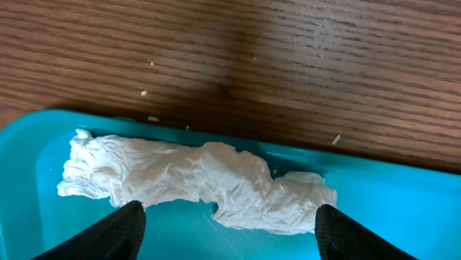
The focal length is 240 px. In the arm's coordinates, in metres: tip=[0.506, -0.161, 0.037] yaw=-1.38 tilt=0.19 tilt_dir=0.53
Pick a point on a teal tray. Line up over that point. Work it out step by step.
Teal tray: pixel (400, 198)
Going straight down, the gripper lands at: (231, 193)
Gap right in the image ≈ 0.090 m
Gap up in the image ≈ -0.009 m
Image right, in the arm's axes = (cos(yaw), sin(yaw)) = (cos(-1.38), sin(-1.38)) = (0.190, -0.982)
Image up, in the arm's axes = (-sin(yaw), cos(yaw)) = (0.982, 0.190)
Move = gap right · image right + gap up · image up = 0.090 · (0.190, -0.982) + (-0.009) · (0.982, 0.190) = (0.008, -0.090) m
Goal = tip + move = (0.506, -0.161) + (0.008, -0.090) = (0.514, -0.251) m
Distance to move = √(0.008² + (-0.090)²) = 0.090 m
Lined up before moving (within 0.02 m)? 0.090 ≥ 0.02, so no
